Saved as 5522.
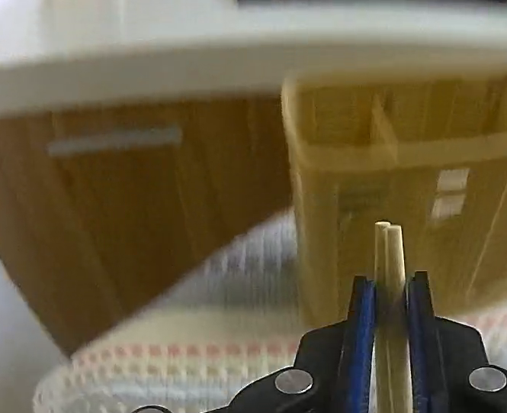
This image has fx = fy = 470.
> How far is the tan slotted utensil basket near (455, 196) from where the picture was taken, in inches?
8.2 in
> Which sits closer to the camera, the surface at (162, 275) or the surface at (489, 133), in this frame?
the surface at (489, 133)
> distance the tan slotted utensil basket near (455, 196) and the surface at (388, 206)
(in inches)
1.3 in
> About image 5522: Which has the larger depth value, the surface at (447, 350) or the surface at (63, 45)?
the surface at (63, 45)
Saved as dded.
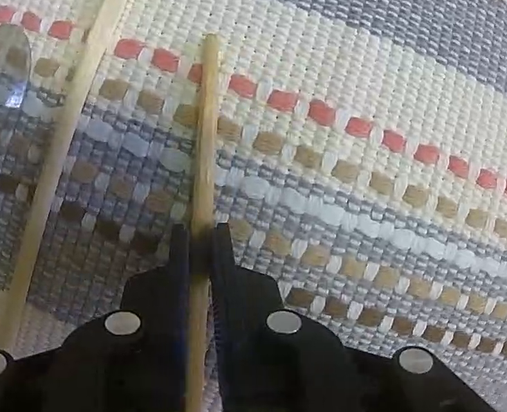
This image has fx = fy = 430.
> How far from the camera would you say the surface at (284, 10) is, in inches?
5.0 in
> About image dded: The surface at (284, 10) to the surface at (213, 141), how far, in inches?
1.9 in
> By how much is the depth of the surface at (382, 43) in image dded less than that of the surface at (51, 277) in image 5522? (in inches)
17.8 in
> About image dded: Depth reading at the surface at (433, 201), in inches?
5.3 in
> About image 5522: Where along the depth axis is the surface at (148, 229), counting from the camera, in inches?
20.6 in
